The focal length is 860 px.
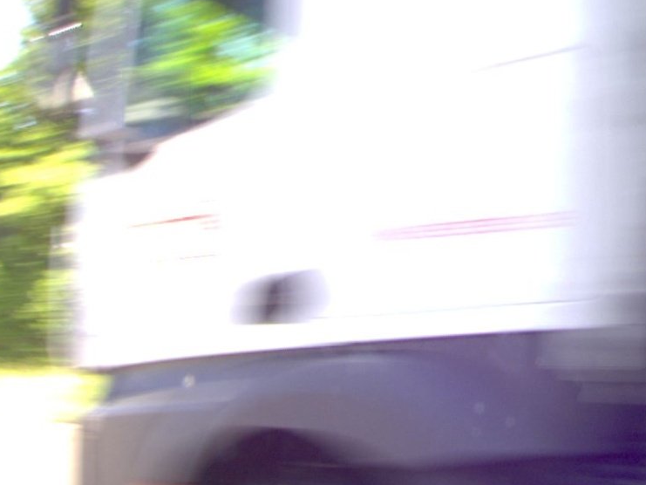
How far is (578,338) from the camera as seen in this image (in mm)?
1999

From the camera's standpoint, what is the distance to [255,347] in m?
2.78

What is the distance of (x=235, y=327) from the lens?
9.11 feet

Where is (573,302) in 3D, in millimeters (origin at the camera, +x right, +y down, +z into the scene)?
(607, 136, 2015)

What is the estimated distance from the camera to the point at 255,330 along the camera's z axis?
2.77 meters

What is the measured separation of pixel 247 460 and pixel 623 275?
50.7 inches

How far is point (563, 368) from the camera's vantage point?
6.51 feet

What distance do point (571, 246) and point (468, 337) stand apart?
358mm

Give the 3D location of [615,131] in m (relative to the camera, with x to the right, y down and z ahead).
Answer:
(0.69, -0.26, 1.98)

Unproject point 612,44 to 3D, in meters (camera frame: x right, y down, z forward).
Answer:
(0.68, -0.45, 1.99)

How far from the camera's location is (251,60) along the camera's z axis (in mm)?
2653

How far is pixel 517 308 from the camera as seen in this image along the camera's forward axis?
6.84 ft

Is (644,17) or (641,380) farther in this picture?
(644,17)

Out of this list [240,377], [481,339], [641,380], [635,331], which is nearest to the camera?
[641,380]

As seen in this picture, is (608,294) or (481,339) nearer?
(608,294)

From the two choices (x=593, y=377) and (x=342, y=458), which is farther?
(x=342, y=458)

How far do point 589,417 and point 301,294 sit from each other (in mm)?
1053

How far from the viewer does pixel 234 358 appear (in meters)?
2.79

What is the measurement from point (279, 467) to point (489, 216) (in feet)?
3.14

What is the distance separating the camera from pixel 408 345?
91.5 inches

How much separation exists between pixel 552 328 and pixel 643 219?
1.13ft

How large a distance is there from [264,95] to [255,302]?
0.62 m

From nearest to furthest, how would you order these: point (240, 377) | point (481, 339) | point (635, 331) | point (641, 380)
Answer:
point (641, 380)
point (635, 331)
point (481, 339)
point (240, 377)
